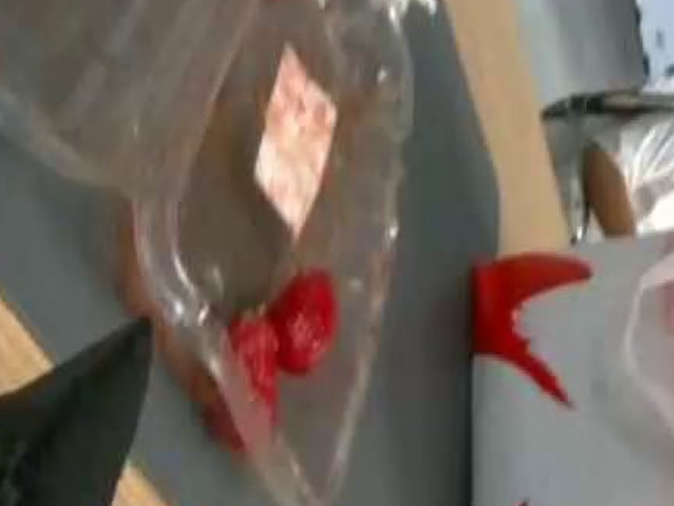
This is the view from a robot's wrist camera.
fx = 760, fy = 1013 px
Depth comparison between the surface at column 525, row 324 and the surface at column 108, row 417: which is farther? -> The surface at column 525, row 324.
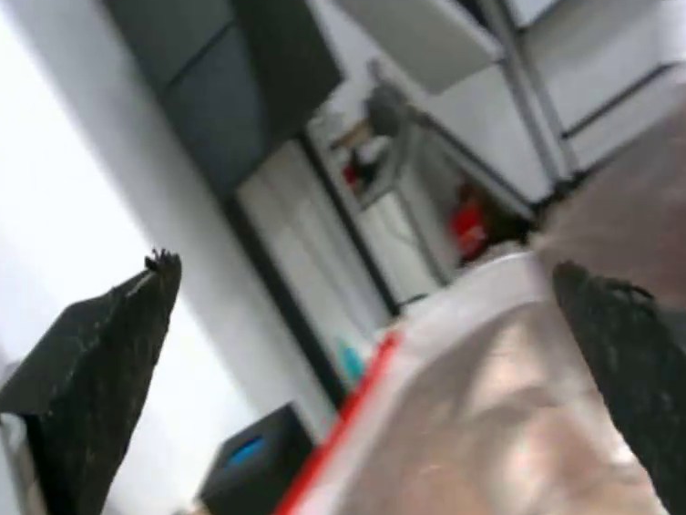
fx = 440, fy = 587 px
Depth comparison between the surface at column 96, row 273 and the surface at column 627, row 60: which is farther? -> The surface at column 627, row 60.
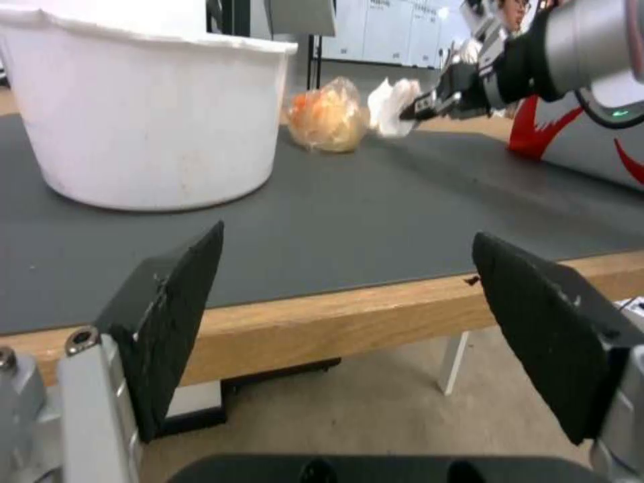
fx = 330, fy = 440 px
Depth comparison between the surface at column 96, row 115 and the surface at column 500, row 434: which is farther? -> The surface at column 500, row 434.
